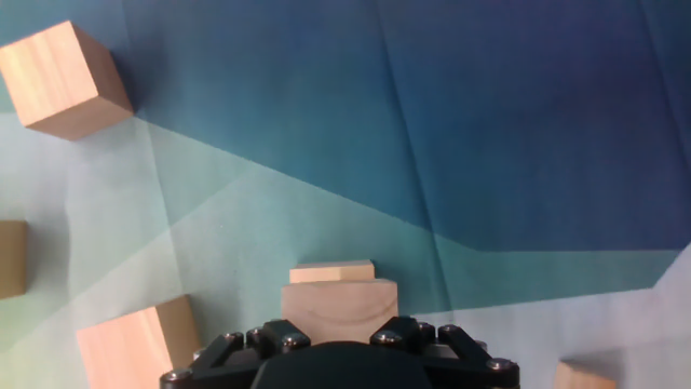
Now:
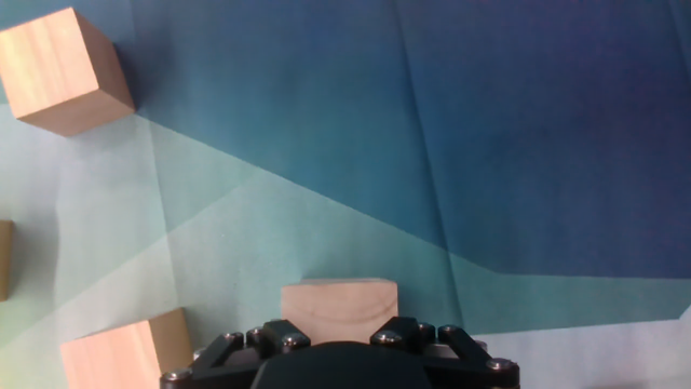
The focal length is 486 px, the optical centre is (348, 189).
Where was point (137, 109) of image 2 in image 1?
[136, 112]
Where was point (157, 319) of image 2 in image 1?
[163, 305]
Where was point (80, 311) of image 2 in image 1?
[93, 302]
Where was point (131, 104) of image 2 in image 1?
[129, 107]
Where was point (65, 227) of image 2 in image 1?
[75, 225]
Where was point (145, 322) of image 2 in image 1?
[152, 308]
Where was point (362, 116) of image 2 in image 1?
[347, 108]
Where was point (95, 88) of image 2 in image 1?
[95, 95]
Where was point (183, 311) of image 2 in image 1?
[187, 298]
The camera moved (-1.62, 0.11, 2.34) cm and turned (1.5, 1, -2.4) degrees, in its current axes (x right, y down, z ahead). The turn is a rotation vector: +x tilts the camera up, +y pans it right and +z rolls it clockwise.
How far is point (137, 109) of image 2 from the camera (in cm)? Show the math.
Same point in image 1: (136, 112)
Lens distortion: small
Without the rotation = (136, 112) rotated by (-1.5, -1, 2.4) degrees = (130, 115)
Disparity in x = 130 - 137 = -7 px, too small to triangulate
Estimated depth ≈ 38.2 cm
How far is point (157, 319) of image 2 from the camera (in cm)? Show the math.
Same point in image 1: (163, 305)
Lens distortion: small
Without the rotation = (163, 305) rotated by (-1.5, -1, 2.4) degrees = (147, 311)
Disparity in x = 147 - 157 = -10 px
Pixels from centre = 147 - 348 = -201 px
Depth = (focal length × move right - pixels from centre × move ahead) / disparity = (486 × (-1.62) - (-201) × 2.34) / (-10) = (-787.32 - (-470.34)) / (-10) = -316.98 / (-10) = 31.7 cm
